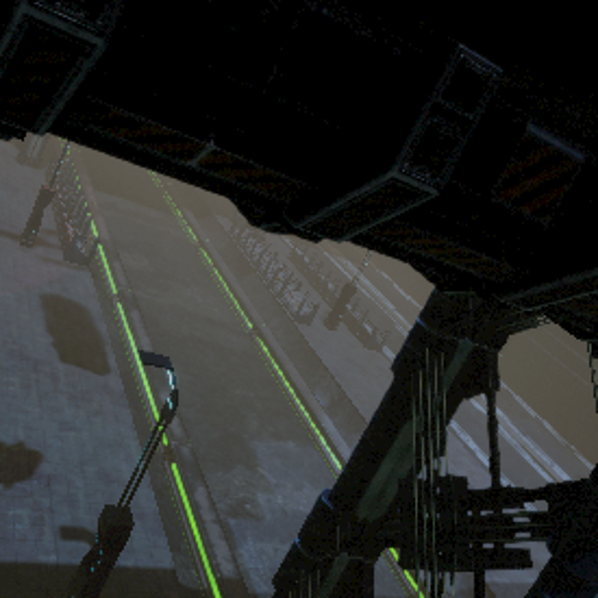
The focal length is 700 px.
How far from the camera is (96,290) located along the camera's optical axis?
28.7m

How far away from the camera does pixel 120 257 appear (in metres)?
34.0

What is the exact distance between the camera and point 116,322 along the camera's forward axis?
27566 mm

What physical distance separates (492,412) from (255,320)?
83.2 ft

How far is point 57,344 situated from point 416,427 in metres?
16.6

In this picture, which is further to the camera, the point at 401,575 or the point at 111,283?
the point at 111,283

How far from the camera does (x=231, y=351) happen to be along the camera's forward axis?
3025cm

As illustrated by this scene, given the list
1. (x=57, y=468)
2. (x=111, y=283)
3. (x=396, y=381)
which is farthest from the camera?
(x=111, y=283)

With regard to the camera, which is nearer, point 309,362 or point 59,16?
point 59,16

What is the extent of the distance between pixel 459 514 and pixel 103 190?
129 feet

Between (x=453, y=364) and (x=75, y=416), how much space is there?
1400 cm

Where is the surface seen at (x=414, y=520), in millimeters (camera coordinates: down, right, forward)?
(2149, 1148, 7017)

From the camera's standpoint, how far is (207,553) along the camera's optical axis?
1756cm

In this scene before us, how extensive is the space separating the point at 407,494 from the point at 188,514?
13.3 metres

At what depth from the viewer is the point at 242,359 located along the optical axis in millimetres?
29964

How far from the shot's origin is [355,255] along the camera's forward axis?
5355 centimetres

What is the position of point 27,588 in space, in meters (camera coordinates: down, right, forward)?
(5.37, -5.09, 13.83)

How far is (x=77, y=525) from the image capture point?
51.9 feet

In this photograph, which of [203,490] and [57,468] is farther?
[203,490]

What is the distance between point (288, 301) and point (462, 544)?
28.7 meters

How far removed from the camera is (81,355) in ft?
72.6

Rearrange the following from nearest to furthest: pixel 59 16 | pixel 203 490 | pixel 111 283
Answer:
pixel 59 16 < pixel 203 490 < pixel 111 283

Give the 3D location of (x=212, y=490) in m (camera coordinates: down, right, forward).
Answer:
(5.49, -2.50, 21.00)
